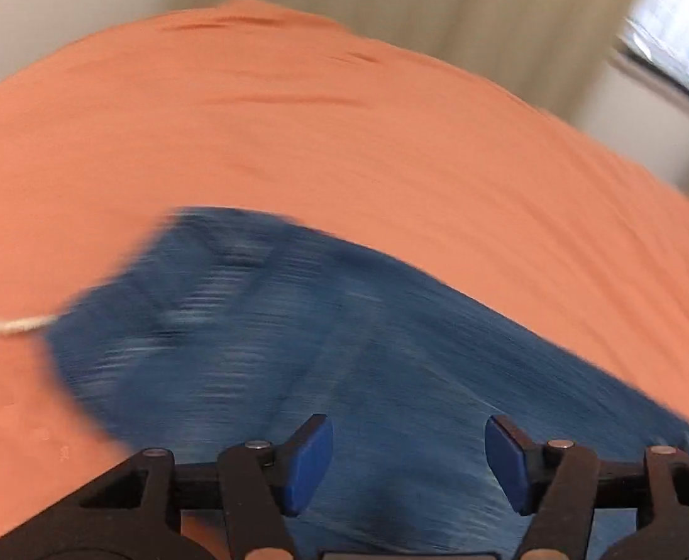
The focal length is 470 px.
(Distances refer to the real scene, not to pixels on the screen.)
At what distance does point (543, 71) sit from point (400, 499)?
135.5cm

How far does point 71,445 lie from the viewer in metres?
0.189

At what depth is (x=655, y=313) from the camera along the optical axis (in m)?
0.429

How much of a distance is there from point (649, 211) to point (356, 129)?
48.2 cm

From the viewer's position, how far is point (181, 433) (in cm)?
20.0

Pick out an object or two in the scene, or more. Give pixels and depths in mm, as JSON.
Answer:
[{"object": "pants", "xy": [344, 345], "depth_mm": 252}]

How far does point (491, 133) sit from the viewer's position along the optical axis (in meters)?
0.619

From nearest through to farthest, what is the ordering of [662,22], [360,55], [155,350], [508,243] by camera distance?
[155,350] → [508,243] → [360,55] → [662,22]

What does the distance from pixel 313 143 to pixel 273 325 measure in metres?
0.253

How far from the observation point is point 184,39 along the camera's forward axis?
57.5 centimetres

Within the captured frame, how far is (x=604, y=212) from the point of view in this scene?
561 millimetres

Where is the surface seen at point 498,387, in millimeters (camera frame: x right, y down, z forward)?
(88, 62, 254)

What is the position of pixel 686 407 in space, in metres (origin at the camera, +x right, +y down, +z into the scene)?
(0.313, 0.114, 0.337)

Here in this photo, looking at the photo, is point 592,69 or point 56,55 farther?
point 592,69

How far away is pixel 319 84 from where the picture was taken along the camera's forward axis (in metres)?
0.565

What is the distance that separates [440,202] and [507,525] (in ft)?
1.053

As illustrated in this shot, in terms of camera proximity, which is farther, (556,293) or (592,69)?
(592,69)

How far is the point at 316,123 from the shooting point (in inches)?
19.17
